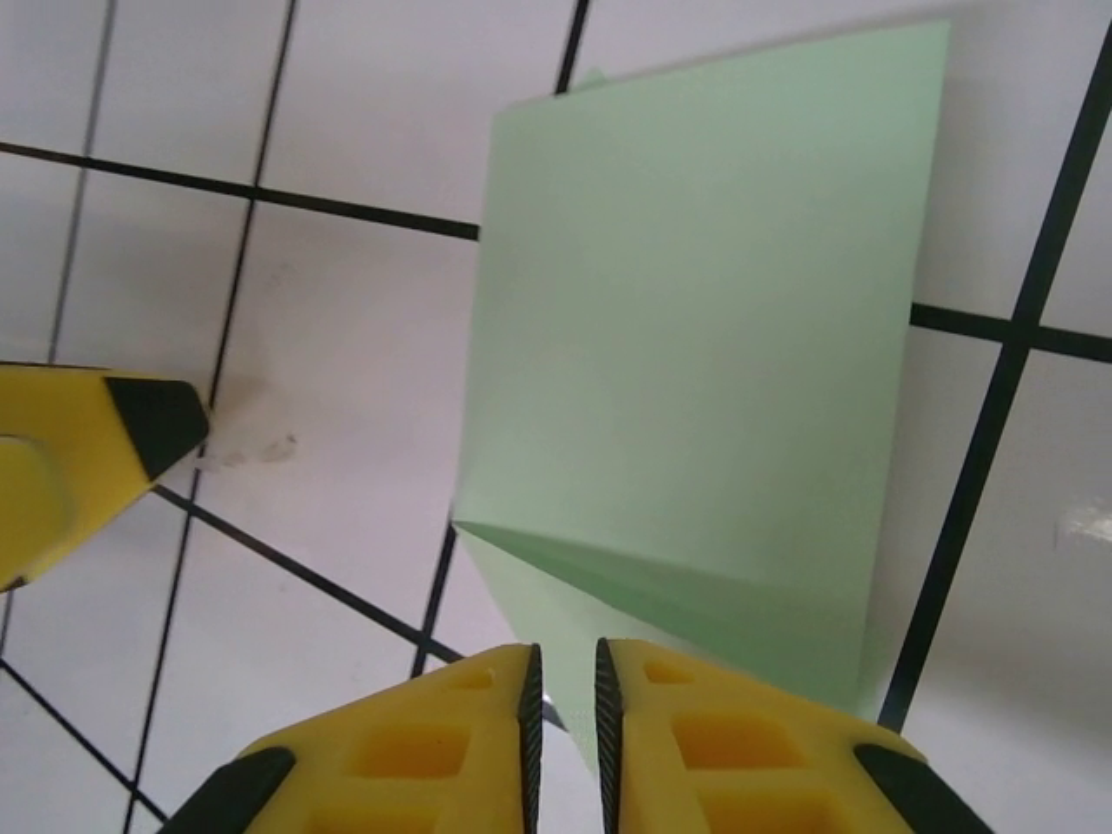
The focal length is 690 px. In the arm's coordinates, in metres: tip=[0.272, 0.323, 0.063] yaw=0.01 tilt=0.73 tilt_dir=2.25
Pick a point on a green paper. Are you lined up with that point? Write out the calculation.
Green paper: pixel (701, 230)
Where the gripper would land if it went straight down: (694, 613)
Offset right in the image ≈ 0.006 m
Offset up in the image ≈ 0.077 m
Image right, in the arm's axes = (cos(yaw), sin(yaw)) = (cos(0.01), sin(0.01)) = (1.000, 0.010)
Image up, in the arm's axes = (-sin(yaw), cos(yaw)) = (-0.010, 1.000)
Move = offset right * image right + offset up * image up = 0.006 * (1.000, 0.010) + 0.077 * (-0.010, 1.000) = (0.005, 0.077) m
Target = tip + move = (0.272, 0.323) + (0.005, 0.077) = (0.277, 0.400) m
Length of the move = sqrt(0.005^2 + 0.077^2) = 0.077 m
Lined up (within 0.02 m)? 0.077 >= 0.02, so no
